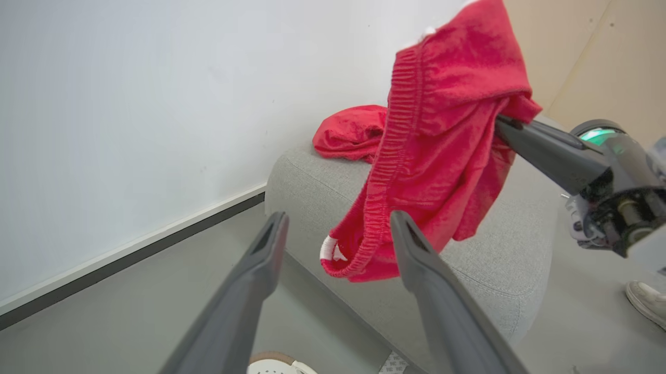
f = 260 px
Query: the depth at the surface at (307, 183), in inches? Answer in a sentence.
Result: It's about 19.8 inches away.
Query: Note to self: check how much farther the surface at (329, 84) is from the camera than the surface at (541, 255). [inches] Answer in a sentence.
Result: The surface at (329, 84) is 18.7 inches farther back.
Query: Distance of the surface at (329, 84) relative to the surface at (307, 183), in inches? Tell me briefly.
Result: Roughly 20.4 inches.
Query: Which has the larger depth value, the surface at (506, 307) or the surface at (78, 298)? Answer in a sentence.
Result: That would be the surface at (78, 298).
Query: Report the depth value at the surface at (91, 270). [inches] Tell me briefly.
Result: Maybe 22.3 inches.
